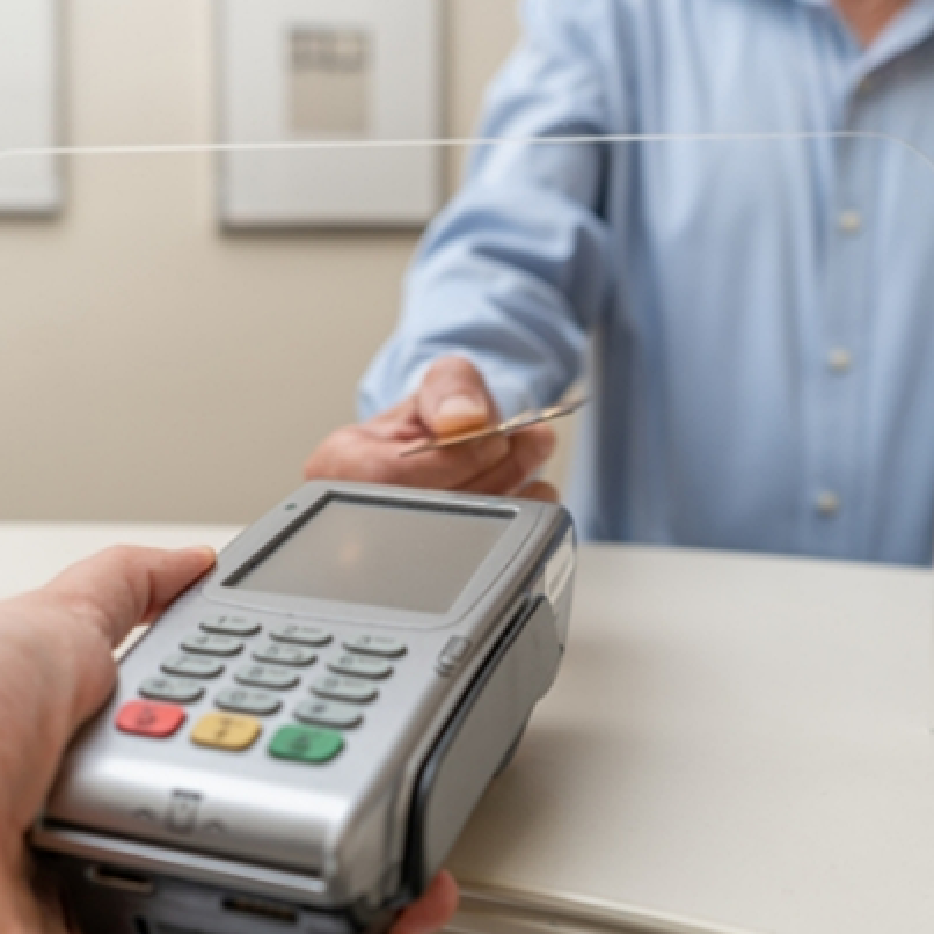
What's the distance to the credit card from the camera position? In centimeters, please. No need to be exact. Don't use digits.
sixty-six centimetres
